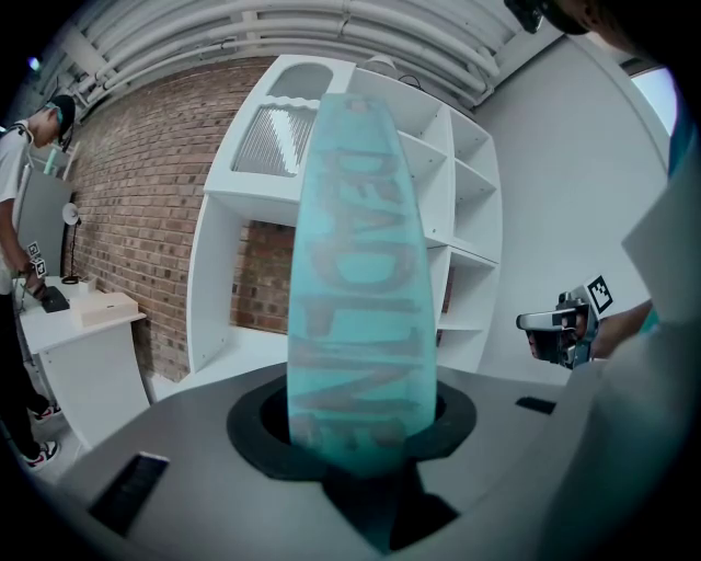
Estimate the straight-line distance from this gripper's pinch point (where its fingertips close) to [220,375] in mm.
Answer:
541

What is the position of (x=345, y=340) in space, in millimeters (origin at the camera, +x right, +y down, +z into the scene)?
(-2, 24, 61)

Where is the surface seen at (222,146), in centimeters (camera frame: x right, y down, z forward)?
(-33.8, -35.2, 30.3)

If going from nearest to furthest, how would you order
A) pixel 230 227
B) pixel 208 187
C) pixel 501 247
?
pixel 208 187 → pixel 230 227 → pixel 501 247

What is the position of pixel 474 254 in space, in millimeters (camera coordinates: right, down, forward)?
(428, -82, 490)

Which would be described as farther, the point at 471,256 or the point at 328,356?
the point at 471,256

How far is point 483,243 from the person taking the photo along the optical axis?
584mm

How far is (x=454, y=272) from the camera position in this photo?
2.396 ft

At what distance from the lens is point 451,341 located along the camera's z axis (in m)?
0.678

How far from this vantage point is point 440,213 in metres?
0.486

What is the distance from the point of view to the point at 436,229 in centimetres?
50.2

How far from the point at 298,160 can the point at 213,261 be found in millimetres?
374

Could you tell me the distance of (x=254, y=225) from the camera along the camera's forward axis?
0.626 m

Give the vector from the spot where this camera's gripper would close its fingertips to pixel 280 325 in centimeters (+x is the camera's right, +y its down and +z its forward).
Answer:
(-31.1, 15.4, 56.7)

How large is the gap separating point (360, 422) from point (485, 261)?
671mm

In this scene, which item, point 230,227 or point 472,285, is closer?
point 230,227

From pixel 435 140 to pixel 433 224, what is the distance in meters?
0.384

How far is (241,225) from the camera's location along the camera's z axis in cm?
54.5

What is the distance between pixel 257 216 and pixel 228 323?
428 mm

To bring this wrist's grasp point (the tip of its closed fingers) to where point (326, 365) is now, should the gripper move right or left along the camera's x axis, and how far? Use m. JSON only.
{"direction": "left", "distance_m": 0.017}

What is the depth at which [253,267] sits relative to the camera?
639mm

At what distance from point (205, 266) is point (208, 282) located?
0.174ft

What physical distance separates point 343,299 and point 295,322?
0.021 m

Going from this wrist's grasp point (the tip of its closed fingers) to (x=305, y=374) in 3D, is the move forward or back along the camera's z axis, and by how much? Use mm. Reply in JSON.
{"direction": "back", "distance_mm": 52}

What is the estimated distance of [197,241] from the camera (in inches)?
12.72

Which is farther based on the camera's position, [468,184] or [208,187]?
[468,184]

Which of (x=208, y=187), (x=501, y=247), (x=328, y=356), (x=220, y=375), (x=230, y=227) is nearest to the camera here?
(x=328, y=356)
